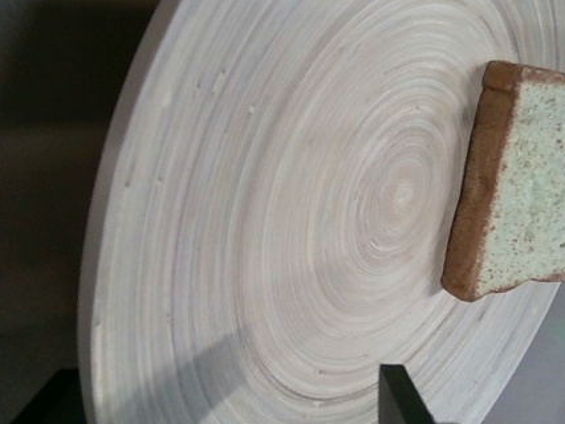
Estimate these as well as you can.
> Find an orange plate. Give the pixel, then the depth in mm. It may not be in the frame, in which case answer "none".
none
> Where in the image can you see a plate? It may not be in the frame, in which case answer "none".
(x=276, y=192)
